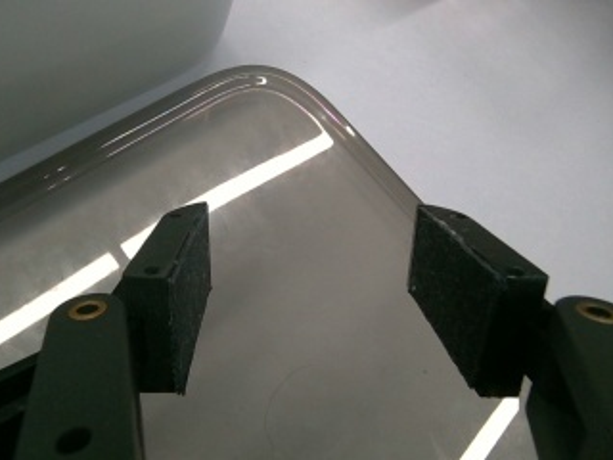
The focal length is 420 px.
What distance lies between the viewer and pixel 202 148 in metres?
0.153

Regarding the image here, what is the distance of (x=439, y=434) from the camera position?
0.463 feet

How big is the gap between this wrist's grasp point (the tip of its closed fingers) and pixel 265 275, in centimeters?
3.4

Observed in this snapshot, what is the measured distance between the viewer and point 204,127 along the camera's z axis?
15.7 centimetres

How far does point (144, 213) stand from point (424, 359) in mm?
110

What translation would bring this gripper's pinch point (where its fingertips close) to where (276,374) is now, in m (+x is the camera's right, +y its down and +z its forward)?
(-0.010, 0.040, 0.018)

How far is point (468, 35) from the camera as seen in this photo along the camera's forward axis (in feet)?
0.766

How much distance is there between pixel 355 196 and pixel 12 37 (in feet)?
0.398

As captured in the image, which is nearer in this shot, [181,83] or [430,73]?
[181,83]

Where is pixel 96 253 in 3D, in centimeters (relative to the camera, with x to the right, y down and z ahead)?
(-6.7, 0.8, 12.7)

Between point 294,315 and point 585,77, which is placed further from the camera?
point 585,77

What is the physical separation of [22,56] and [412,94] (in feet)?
0.529

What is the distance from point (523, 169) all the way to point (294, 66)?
11.9 centimetres

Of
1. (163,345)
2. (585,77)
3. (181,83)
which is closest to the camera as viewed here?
(163,345)

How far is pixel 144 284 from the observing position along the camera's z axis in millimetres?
69

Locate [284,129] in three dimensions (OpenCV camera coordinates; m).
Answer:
(-0.009, -0.041, 0.169)

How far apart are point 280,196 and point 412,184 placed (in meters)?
0.060

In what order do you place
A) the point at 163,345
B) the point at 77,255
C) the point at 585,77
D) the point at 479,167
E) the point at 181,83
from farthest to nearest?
the point at 585,77, the point at 479,167, the point at 181,83, the point at 77,255, the point at 163,345

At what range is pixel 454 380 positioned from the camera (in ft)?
0.494

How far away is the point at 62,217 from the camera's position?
0.417 feet

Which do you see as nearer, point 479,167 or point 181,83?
point 181,83

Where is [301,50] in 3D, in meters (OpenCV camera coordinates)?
(-0.003, -0.082, 0.190)

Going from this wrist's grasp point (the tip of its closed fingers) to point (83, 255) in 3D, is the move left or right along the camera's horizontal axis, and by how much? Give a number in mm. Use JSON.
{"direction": "left", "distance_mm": 71}

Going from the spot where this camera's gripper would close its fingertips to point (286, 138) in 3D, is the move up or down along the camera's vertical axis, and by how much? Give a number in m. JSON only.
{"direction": "up", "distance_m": 0.043}

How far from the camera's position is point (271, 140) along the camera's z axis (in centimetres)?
16.4

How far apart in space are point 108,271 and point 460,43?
0.210 meters

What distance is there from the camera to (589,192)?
21.5 cm
